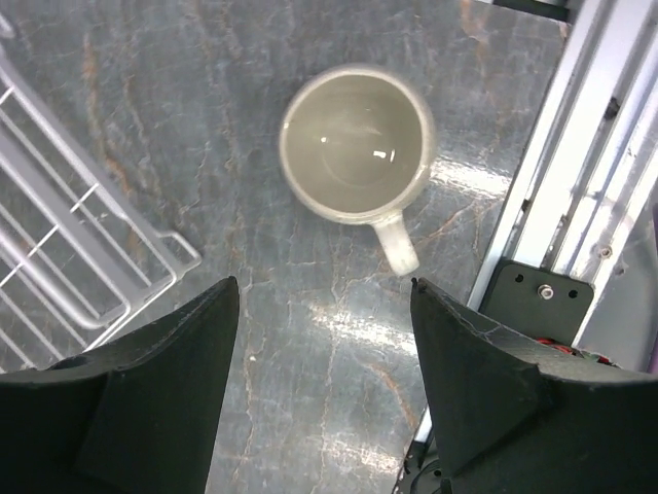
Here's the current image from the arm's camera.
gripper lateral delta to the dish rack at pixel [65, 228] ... left 141 mm
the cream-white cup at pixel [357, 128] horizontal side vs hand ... right
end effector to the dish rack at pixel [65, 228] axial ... 64 mm
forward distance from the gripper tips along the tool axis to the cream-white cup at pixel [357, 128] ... 169 mm
